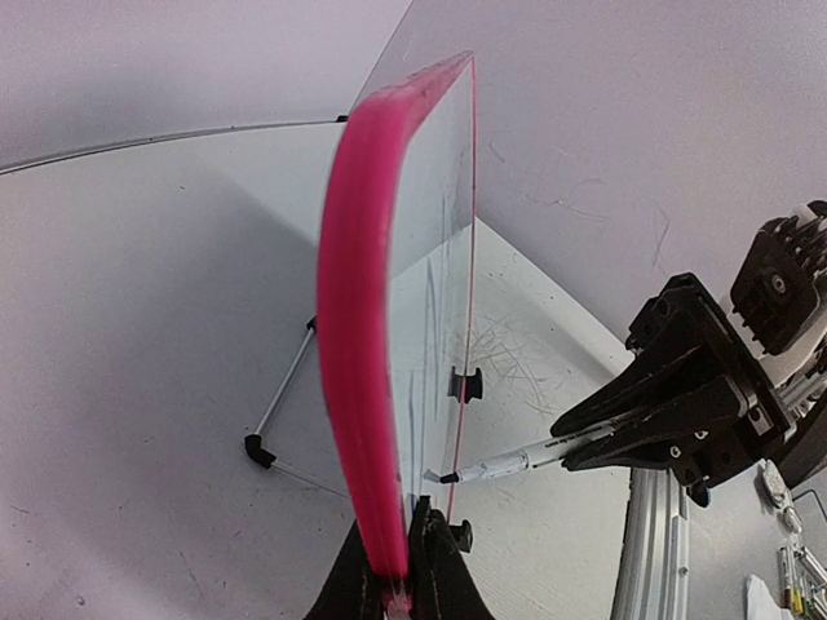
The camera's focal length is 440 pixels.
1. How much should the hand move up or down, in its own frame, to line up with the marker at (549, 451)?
36 millimeters down
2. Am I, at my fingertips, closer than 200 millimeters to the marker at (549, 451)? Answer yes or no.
yes
